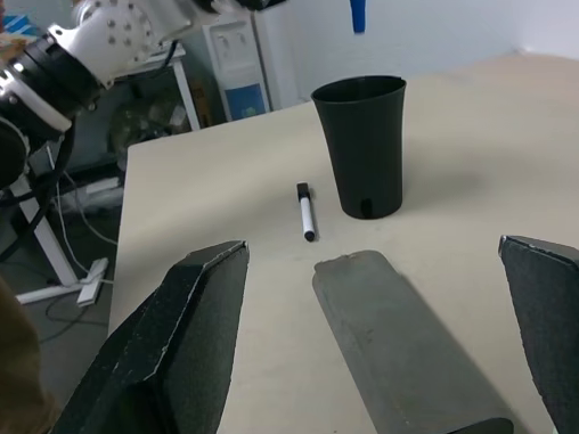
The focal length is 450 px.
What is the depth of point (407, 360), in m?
0.235
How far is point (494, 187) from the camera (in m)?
0.422
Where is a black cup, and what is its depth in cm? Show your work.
Pixel: (365, 178)
Opposite edges: (359, 78), (359, 218)
Span in pixels = 218 − 78 = 140 px
Physical span ≈ 13.1 cm
Distance = focal length × physical span ÷ span in pixels = 450 × 13.1 ÷ 140 = 42.1 cm
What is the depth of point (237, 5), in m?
0.333
